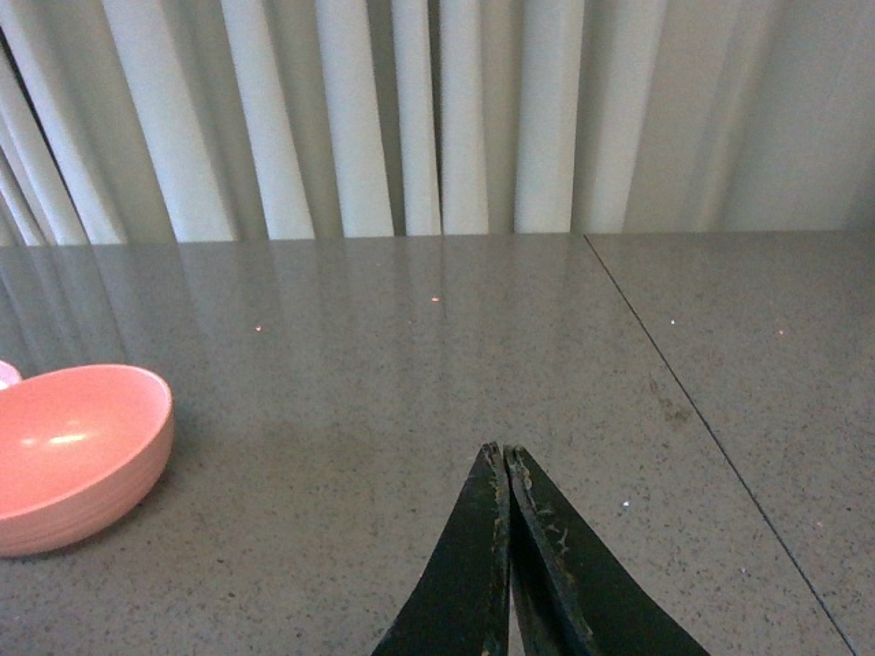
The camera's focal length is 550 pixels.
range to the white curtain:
68.6 centimeters
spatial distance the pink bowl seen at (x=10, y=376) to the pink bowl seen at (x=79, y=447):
11.2 centimeters
